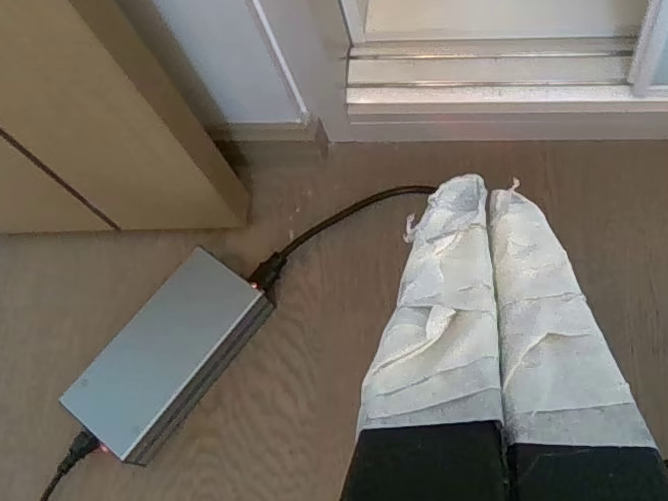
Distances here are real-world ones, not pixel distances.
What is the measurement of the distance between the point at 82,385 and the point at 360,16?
0.509m

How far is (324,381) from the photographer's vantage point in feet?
2.357

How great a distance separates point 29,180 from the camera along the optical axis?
70.7cm

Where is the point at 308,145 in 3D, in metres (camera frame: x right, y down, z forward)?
(-0.027, -0.127, 0.807)

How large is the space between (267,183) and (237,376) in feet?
0.780

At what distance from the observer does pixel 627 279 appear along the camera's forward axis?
0.700m

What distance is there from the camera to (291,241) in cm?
79.5

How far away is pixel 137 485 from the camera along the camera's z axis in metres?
0.714

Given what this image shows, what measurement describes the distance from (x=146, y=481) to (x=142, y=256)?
0.260 meters

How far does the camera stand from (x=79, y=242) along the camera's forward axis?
85.9cm

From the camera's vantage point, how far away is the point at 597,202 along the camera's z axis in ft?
2.428

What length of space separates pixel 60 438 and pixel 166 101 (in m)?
0.399

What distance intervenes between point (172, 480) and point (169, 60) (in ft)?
1.390

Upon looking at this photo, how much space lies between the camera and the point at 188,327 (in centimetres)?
71.7

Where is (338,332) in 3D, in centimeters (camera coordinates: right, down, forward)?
(0.8, 8.9, 73.8)

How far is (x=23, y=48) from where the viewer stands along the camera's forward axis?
1.665 feet

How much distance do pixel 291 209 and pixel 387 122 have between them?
0.156m

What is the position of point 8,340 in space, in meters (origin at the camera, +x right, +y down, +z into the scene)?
(-0.371, 0.104, 0.826)
